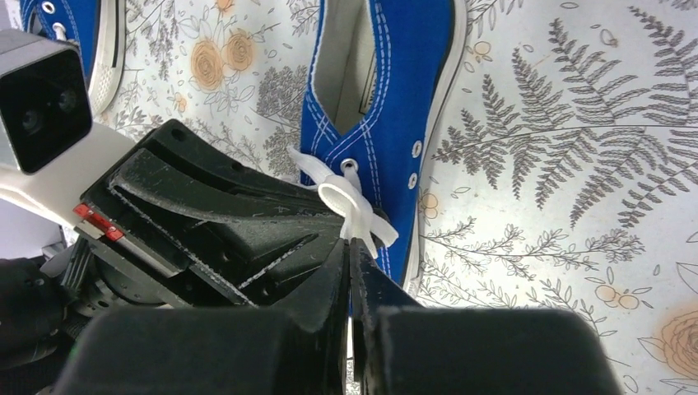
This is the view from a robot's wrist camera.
- Along the gripper's axis, how far is the shoe at [391, 43] ahead of the jaws? Answer in mm. Roughly is fine. Spell it out.
- Sixty millimetres.
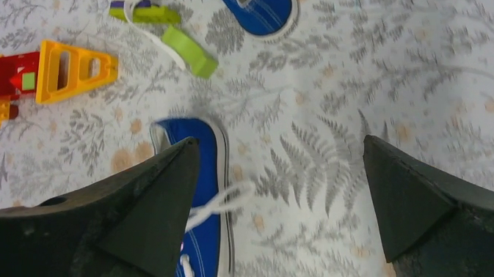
- Along the gripper's axis, how far is the green block at [200, 61] ahead of the jaws? Answer in mm. Roughly is fine. Spell it out.
- One hundred ninety-six millimetres.
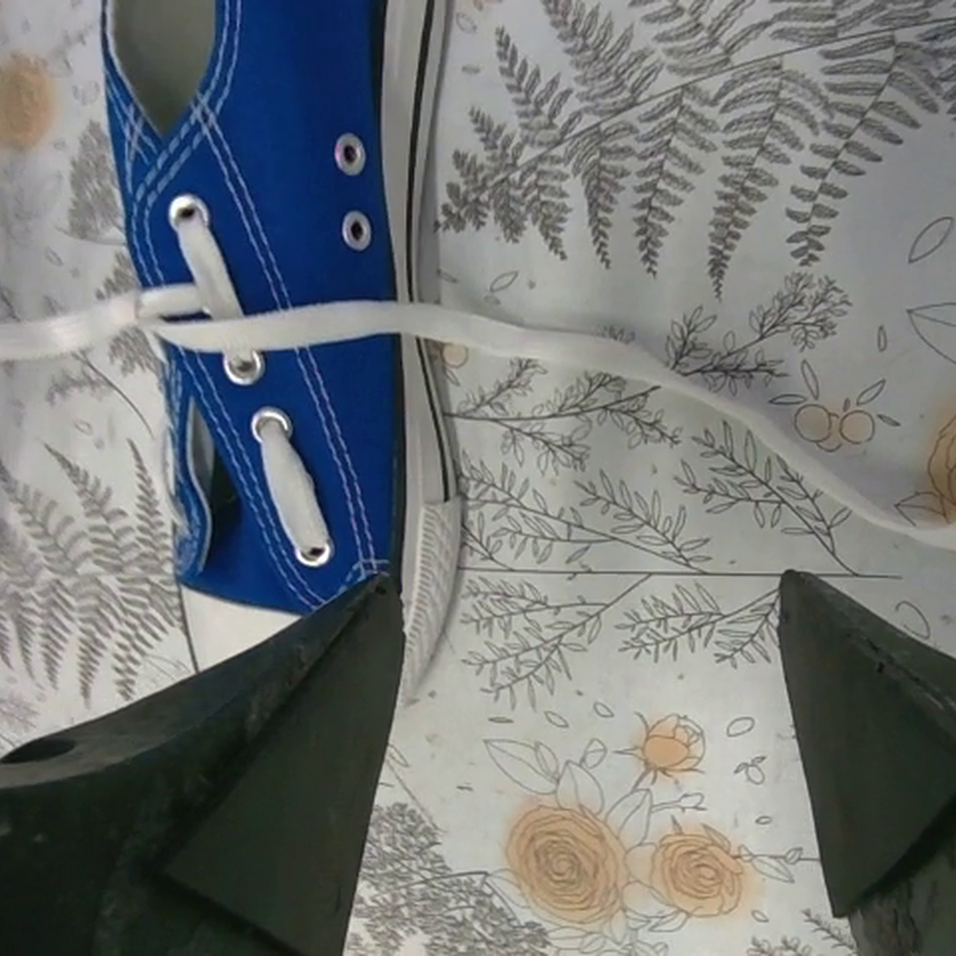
- Along the gripper's axis, how far is the blue sneaker at [271, 94] ahead of the jaws? Answer in mm. Roughly is fine. Spell it out.
- One hundred six millimetres.
